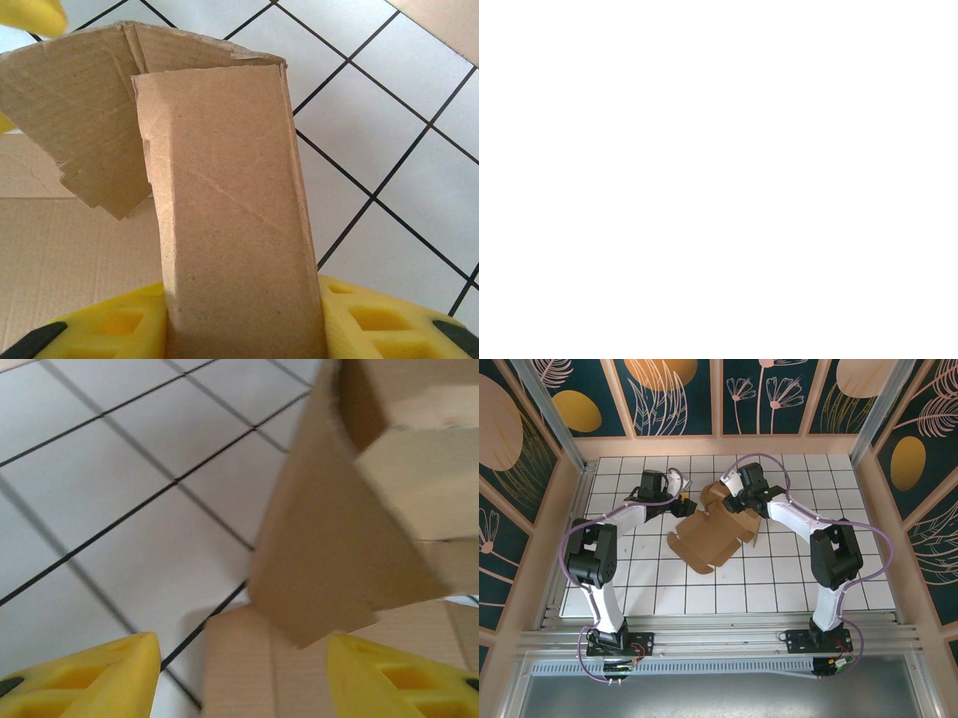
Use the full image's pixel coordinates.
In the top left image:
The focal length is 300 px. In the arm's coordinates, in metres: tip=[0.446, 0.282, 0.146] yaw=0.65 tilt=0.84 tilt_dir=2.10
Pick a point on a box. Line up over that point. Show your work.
Box: at (224, 201)
Spot straight below the gripper: (245, 291)
Offset right in the picture ~ -0.009 m
Offset up in the picture ~ 0.021 m
Picture right, in the arm's axes = (cos(yaw), sin(yaw)) = (cos(0.65), sin(0.65)) = (0.796, 0.605)
Picture up, in the arm's axes = (-sin(yaw), cos(yaw)) = (-0.605, 0.796)
Move = offset right * picture right + offset up * picture up = -0.009 * (0.796, 0.605) + 0.021 * (-0.605, 0.796) = (-0.020, 0.011) m
Goal = tip + move = (0.446, 0.282) + (-0.020, 0.011) = (0.426, 0.293) m
Length of the move = sqrt((-0.020)**2 + 0.011**2) = 0.023 m
Lined up before moving (within 0.02 m)? 0.023 >= 0.02, so no
